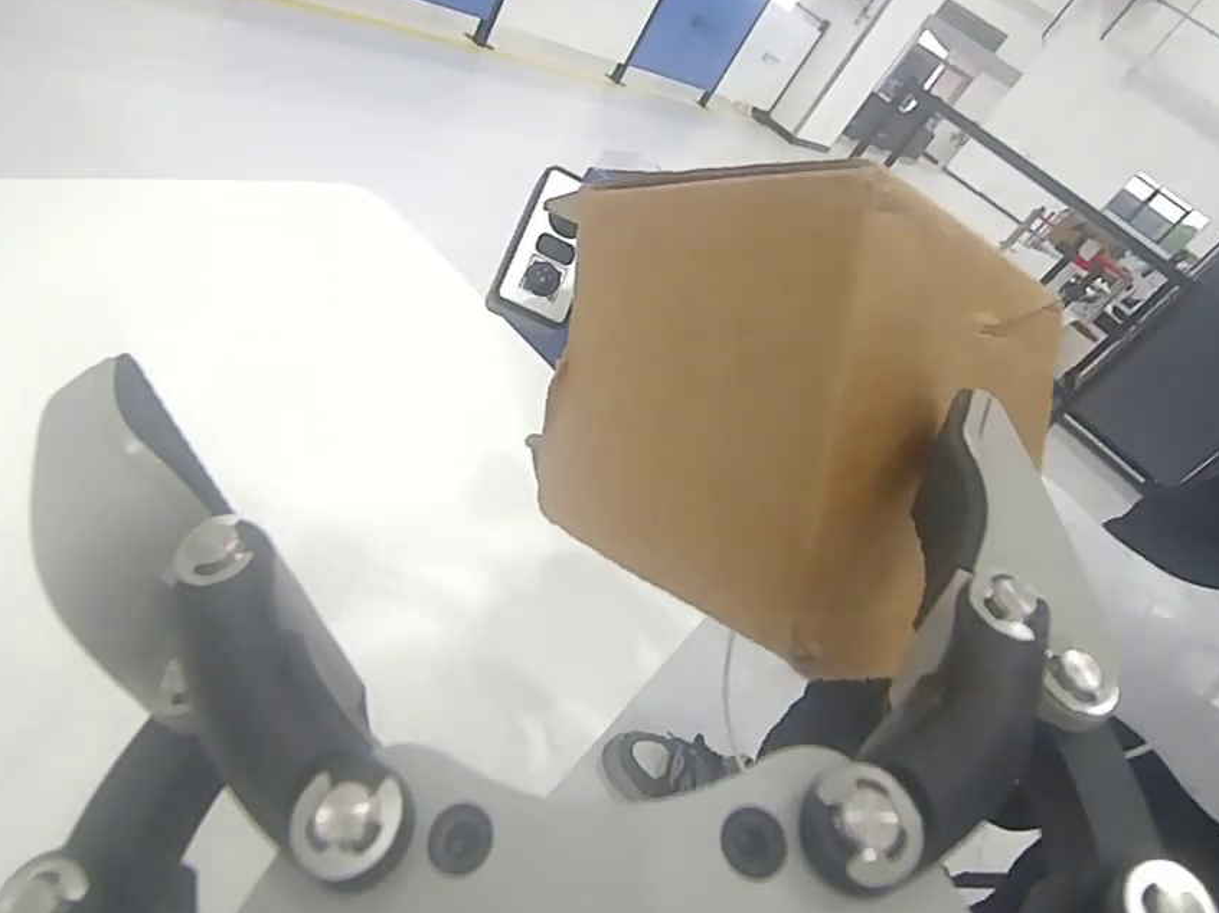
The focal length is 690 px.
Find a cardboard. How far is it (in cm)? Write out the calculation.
Location: (775, 334)
Endpoints: (644, 577), (891, 175)
Size in pixels = √((891 − 644)² + (577 − 175)²) = 472 px
True size ≈ 9.2 cm
Distance from the camera = focal length × true size / size in pixels = 690 × 9.2 / 472 = 13.4 cm
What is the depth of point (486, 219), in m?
2.51
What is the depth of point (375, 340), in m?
0.60
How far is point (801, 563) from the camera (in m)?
0.12
